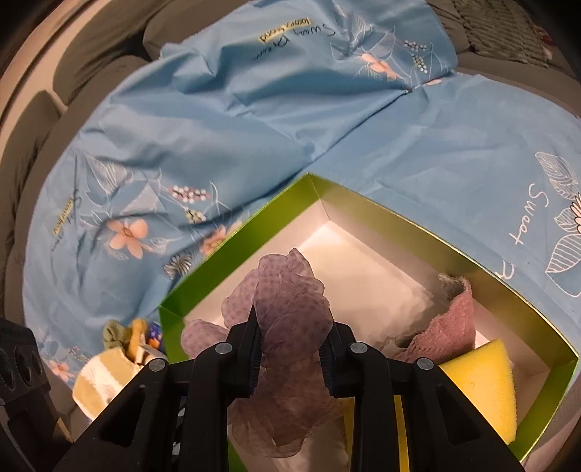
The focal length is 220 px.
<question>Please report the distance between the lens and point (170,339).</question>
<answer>16.8 cm</answer>
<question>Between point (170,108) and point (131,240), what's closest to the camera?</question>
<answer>point (170,108)</answer>
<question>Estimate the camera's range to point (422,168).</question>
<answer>22.1 cm</answer>
